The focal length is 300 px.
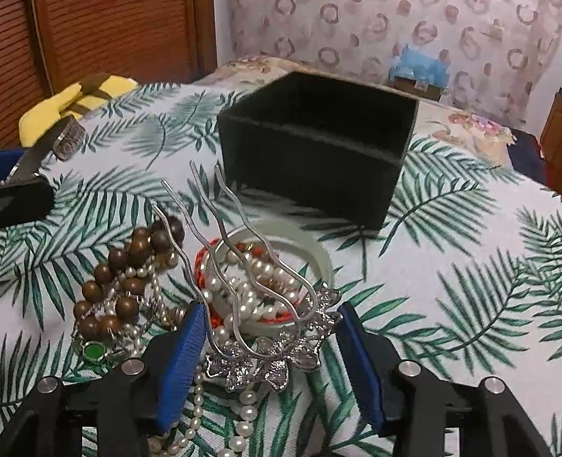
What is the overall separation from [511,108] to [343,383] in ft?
7.118

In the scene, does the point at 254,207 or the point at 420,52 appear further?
the point at 420,52

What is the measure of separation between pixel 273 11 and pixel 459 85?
1360 millimetres

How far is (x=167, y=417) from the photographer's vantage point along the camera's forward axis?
0.064 m

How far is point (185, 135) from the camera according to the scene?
0.969 ft

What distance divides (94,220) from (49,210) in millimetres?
111

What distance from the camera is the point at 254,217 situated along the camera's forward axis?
0.684 ft

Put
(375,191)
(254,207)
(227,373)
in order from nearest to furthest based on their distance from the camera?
1. (227,373)
2. (375,191)
3. (254,207)

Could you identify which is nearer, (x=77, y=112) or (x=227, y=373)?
(x=227, y=373)

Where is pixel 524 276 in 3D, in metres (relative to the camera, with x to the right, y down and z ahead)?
(0.184, 0.035, 0.171)

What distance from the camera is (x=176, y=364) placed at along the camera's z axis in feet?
0.262

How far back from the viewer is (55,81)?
0.632 meters

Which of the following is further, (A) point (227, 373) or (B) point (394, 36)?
(B) point (394, 36)

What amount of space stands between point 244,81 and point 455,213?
112.6 cm

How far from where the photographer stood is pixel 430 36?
146.6cm

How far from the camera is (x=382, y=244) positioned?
19.3 cm

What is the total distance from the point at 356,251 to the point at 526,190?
0.229 m

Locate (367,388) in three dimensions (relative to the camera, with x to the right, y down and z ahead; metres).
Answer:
(0.025, 0.045, 0.075)

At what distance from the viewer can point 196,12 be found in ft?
3.505

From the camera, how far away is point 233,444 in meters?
0.106

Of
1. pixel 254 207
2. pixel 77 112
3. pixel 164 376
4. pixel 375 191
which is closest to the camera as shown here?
pixel 164 376

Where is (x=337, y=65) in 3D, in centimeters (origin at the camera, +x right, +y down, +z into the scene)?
(39.8, -112.9, 186.0)

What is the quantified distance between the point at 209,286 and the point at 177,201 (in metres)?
0.089
